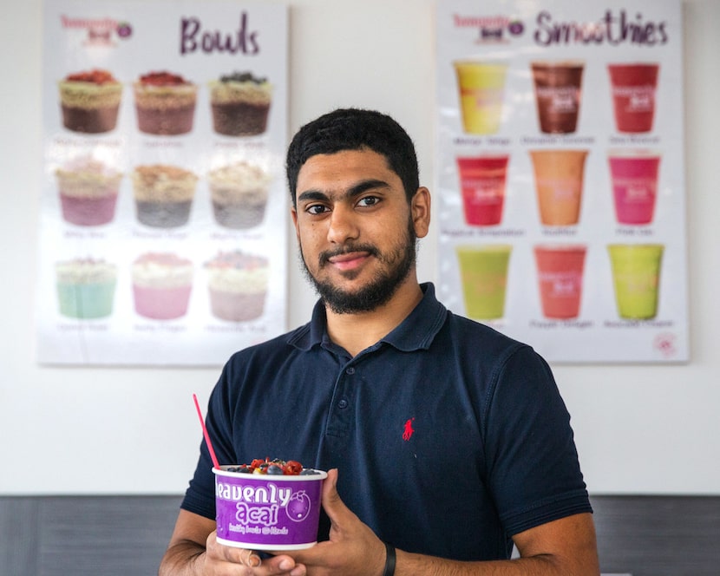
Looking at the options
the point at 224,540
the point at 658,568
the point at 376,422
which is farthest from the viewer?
the point at 658,568

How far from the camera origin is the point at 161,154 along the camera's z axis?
6.63 feet

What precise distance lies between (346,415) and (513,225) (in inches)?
40.1

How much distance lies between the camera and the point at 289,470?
0.94m

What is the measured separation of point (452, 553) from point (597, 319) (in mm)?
1057

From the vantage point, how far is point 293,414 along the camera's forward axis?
118 centimetres

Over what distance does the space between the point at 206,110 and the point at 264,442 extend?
1.09 metres

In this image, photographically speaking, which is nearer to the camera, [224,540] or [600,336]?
[224,540]

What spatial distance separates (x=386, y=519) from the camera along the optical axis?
3.57 ft

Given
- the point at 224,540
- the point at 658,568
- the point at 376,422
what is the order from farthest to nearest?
the point at 658,568 → the point at 376,422 → the point at 224,540

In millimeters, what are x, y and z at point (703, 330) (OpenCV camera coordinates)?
(823, 101, 2002)

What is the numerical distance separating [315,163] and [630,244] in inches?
42.7

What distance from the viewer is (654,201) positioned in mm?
2014

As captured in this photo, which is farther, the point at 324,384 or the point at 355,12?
the point at 355,12

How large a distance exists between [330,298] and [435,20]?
110cm

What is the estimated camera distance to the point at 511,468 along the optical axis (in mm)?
1059

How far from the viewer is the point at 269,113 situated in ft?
6.63

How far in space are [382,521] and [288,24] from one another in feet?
4.42

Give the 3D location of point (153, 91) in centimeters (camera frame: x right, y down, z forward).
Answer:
(-50, -48, 202)

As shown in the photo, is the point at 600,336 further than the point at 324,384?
Yes

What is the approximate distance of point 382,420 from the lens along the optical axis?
1115 mm

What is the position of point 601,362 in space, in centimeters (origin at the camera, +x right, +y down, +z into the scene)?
(57, 18, 199)

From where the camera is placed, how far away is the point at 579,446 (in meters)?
1.98
